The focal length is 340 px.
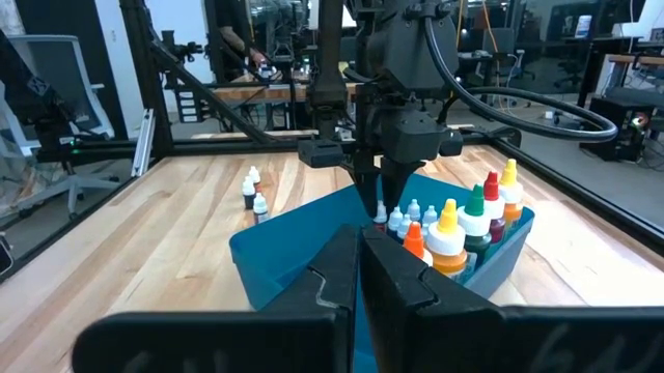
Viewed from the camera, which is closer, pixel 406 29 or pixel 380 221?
pixel 406 29

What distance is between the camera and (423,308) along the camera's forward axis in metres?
0.059

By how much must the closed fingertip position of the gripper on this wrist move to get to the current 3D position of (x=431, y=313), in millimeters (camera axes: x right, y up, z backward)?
(6, -3, 53)

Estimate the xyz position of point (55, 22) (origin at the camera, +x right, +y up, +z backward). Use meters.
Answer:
(-2.425, 1.449, -2.927)

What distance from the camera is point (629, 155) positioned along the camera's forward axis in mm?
2640

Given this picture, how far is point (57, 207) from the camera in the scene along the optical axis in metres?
2.429

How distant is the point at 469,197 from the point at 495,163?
1.437 ft

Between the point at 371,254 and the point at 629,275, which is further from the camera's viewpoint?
the point at 629,275

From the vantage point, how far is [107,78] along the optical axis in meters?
3.210

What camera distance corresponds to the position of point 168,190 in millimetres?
602

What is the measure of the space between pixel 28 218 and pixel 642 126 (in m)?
4.499

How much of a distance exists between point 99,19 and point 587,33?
189.96 inches

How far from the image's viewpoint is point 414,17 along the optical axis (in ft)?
0.842

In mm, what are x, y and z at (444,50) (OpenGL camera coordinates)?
(89, 109, -266)

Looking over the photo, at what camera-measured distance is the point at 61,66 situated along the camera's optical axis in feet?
8.000

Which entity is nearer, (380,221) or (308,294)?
(308,294)

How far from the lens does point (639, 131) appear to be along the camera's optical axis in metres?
2.556

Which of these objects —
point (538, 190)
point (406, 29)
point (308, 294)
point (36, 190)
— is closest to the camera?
point (308, 294)

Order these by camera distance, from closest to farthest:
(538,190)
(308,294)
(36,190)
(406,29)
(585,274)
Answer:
(308,294) → (406,29) → (585,274) → (538,190) → (36,190)

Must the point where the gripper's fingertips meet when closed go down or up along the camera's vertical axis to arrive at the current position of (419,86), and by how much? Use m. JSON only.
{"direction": "up", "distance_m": 0.100}

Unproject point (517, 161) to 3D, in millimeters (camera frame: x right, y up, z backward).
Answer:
(370, 53, -673)

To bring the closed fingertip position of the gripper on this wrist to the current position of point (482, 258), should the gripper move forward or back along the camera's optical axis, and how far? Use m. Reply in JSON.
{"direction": "forward", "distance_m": 0.177}

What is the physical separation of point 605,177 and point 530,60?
189.4cm

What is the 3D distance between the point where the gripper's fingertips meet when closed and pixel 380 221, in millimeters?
285

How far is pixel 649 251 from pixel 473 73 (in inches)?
138.49

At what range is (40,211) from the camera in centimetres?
236.6

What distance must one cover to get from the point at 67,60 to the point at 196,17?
4.121 feet
